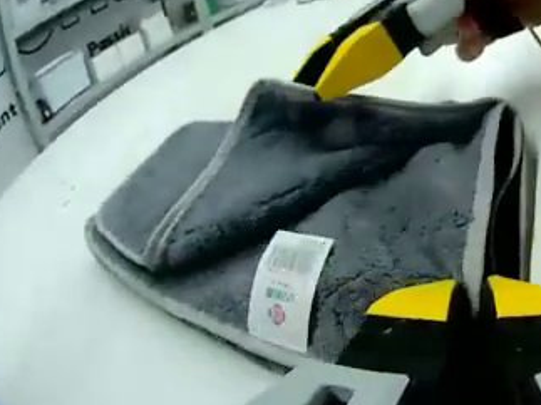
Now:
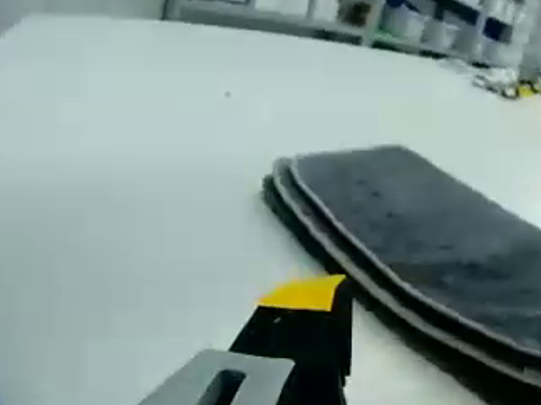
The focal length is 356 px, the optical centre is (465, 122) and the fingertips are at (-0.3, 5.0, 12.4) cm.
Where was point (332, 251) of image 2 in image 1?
[136, 286]
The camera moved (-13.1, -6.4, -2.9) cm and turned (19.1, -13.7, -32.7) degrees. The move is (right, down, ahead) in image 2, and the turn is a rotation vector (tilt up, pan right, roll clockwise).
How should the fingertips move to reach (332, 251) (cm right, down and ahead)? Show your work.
Match in image 1: (136, 286)
Lens distortion: too large to triangulate
Depth ≈ 20.6 cm
Right of the camera ≈ -8.6 cm
Down from the camera ≈ 8.3 cm
From the fingertips = (right, down, depth) - fingertips = (-8.6, 8.3, 20.6) - (-0.3, 5.0, 12.4) = (-8.3, 3.3, 8.2) cm
Would closing now pinch that exact spot? no
